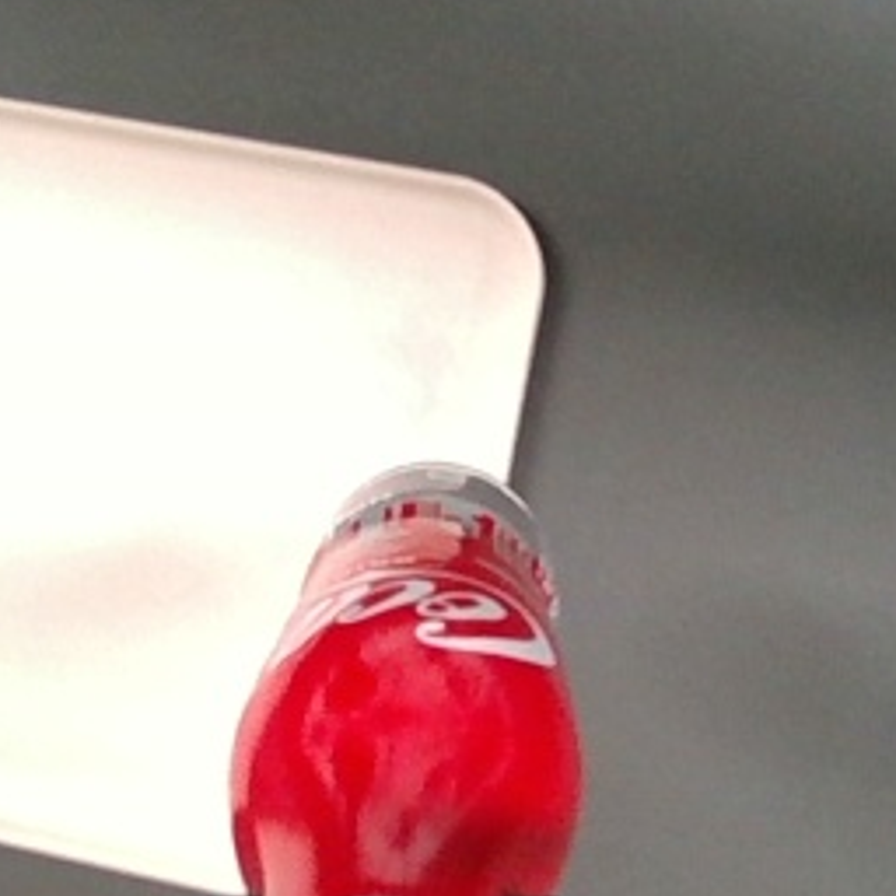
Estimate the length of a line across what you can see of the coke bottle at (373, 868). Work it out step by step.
Real size ≈ 4.3 cm
Endpoints: (240, 865), (562, 874)
Size in pixels = sqrt((562 - 240)^2 + (874 - 865)^2) = 322 px
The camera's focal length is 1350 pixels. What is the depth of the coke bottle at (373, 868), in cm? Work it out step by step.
Distance from the camera = focal length * real size / size in pixels = 1350 * 4.3 / 322 = 18.0 cm
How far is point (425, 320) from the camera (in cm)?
48.0
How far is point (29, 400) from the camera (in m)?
0.497
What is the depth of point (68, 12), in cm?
48.1
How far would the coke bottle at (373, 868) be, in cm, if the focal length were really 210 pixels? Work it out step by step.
Distance from the camera = focal length * real size / size in pixels = 210 * 4.3 / 322 = 2.8 cm
